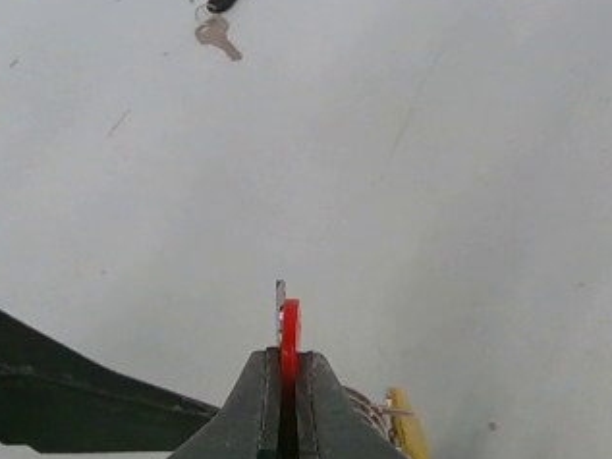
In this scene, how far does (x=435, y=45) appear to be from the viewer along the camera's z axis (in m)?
0.500

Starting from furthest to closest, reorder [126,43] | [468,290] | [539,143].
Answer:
[126,43]
[539,143]
[468,290]

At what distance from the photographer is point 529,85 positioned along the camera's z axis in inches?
18.19

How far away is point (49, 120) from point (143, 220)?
0.140 meters

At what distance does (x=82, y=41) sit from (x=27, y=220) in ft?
0.552

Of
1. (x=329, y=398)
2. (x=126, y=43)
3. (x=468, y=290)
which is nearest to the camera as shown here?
(x=329, y=398)

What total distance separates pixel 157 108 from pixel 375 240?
0.665ft

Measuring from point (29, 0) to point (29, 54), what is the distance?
71 mm

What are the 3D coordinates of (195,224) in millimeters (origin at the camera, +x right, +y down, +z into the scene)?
(-69, -2, 477)

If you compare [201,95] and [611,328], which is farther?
[201,95]

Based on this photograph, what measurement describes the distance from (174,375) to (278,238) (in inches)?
3.99

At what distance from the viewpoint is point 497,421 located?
360 mm

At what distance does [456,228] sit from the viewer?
423 mm

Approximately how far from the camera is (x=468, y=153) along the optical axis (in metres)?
0.448

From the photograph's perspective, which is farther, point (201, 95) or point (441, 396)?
point (201, 95)

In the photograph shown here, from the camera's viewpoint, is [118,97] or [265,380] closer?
[265,380]

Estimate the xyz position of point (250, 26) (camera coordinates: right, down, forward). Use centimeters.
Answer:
(-4.1, -14.7, 56.1)

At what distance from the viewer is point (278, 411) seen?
10.9cm

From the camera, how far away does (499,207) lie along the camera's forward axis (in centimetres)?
42.2

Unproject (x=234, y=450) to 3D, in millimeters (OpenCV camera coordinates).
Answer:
(-9, 28, 93)

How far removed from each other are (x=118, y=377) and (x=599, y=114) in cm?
34.7

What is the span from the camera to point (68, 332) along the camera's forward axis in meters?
0.459

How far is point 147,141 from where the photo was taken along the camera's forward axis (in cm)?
52.7
